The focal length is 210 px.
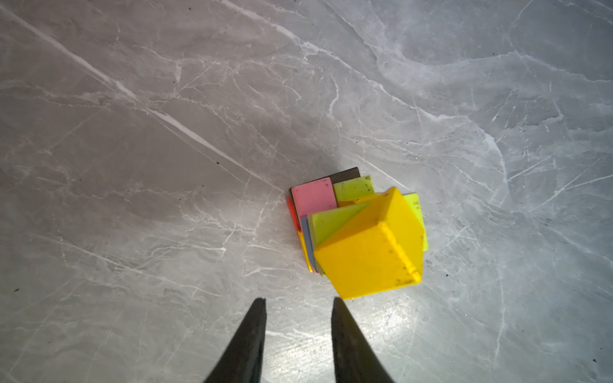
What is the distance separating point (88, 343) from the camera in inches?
6.69

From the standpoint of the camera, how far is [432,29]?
0.23 meters

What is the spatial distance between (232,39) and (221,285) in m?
0.21

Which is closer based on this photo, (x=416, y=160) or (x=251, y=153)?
(x=251, y=153)

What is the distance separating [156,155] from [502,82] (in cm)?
36.3

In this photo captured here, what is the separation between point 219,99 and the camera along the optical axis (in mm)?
197

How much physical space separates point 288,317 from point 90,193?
19.4 cm

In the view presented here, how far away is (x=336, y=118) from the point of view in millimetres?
210

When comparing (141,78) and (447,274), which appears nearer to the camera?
(141,78)

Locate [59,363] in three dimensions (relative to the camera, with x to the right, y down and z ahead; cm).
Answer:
(-18.5, 12.7, 16.7)

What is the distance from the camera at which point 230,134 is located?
7.72 inches

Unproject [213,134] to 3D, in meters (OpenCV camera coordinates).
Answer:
(-0.076, -0.045, 0.194)

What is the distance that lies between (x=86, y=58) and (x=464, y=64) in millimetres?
369

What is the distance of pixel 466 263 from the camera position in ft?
0.71

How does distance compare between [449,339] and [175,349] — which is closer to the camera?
[175,349]

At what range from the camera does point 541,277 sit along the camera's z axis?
228 mm

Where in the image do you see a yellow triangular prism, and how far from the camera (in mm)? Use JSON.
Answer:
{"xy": [367, 259], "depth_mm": 92}

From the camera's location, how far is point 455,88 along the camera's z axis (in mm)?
231
